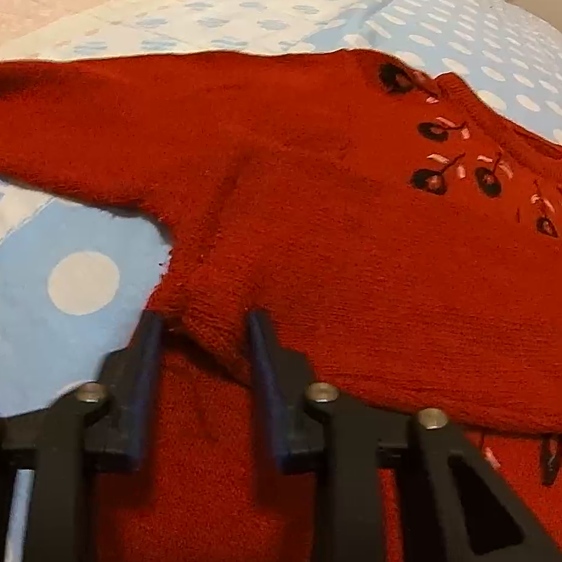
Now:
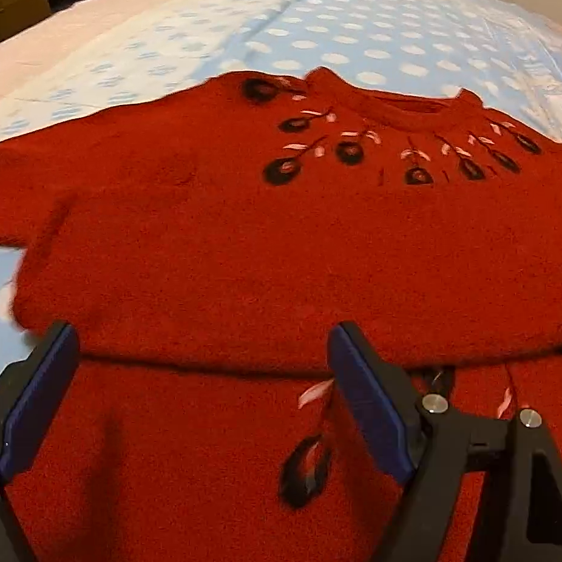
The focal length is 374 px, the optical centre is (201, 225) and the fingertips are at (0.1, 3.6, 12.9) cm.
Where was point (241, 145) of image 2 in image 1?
[384, 140]
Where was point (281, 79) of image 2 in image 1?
[417, 74]
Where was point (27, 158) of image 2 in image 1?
[109, 87]
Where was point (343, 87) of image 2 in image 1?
[476, 103]
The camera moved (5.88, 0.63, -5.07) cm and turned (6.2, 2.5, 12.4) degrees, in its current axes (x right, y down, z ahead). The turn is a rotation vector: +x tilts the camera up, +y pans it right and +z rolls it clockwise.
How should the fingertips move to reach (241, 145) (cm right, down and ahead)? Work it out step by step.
Same point in image 1: (384, 140)
Lens distortion: too large to triangulate
Depth by eye ≈ 25.4 cm
Right of the camera = (x − centre x) × depth ÷ focal length = (241 − 201) × 25.4 ÷ 374 = 2.7 cm
Down from the camera = (y − centre y) × depth ÷ focal length = (145 − 225) × 25.4 ÷ 374 = -5.4 cm
Offset = (right, down, depth) − fingertips = (2.7, -5.4, 25.4) − (0.1, 3.6, 12.9) = (2.6, -9.0, 12.5) cm
Between the fingers? no
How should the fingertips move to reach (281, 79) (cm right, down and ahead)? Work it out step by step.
Same point in image 1: (417, 74)
Lens distortion: too large to triangulate
Depth by eye ≈ 30.0 cm
Right of the camera ≈ 6.9 cm
Down from the camera ≈ -12.6 cm
Offset = (right, down, depth) − fingertips = (6.9, -12.6, 30.0) − (0.1, 3.6, 12.9) = (6.8, -16.2, 17.1) cm
Between the fingers? no
